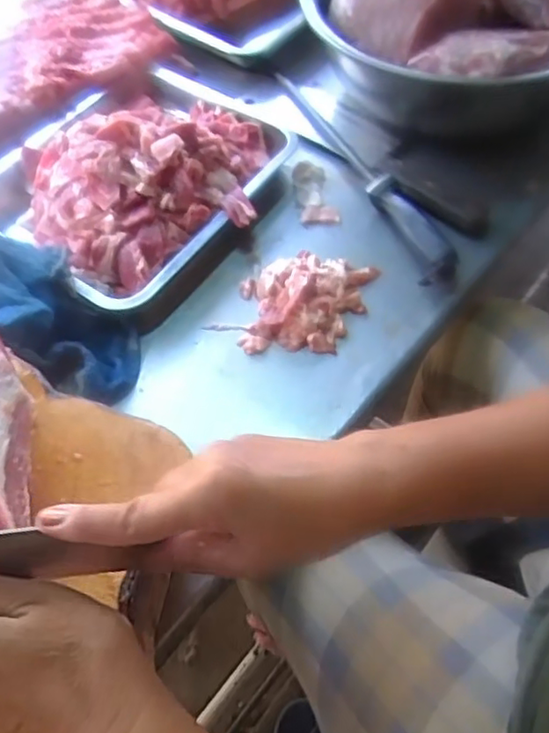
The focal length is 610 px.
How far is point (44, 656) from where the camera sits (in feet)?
0.946

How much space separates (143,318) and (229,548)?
323mm

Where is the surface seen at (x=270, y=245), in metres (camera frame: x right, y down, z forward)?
(-0.004, -0.130, 0.643)

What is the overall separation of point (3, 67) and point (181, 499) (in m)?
0.668

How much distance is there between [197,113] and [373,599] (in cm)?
57.4

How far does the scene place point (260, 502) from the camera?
0.995 feet

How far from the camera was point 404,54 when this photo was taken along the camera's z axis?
68.0cm

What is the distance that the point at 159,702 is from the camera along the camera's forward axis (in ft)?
0.970

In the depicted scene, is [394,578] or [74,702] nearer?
[74,702]

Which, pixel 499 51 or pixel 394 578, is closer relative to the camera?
pixel 394 578

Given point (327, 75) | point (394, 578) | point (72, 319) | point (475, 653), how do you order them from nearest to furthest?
point (475, 653)
point (394, 578)
point (72, 319)
point (327, 75)

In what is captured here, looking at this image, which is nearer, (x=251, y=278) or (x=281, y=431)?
(x=281, y=431)

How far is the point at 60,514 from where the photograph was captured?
309 millimetres

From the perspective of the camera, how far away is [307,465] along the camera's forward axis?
12.80 inches

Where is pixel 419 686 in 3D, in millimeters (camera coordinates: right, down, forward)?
(99, 217, 428)

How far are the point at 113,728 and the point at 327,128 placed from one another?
2.066 ft

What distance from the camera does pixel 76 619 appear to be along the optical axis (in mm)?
299

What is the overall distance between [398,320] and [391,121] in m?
0.263

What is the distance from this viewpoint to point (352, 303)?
0.585 meters

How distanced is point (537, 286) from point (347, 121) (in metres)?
0.752

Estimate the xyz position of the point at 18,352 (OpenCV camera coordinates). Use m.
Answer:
(-0.214, -0.013, 0.522)

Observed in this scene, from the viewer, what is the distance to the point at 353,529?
0.315 metres

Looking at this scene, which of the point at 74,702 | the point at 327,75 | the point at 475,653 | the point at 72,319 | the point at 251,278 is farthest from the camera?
the point at 327,75
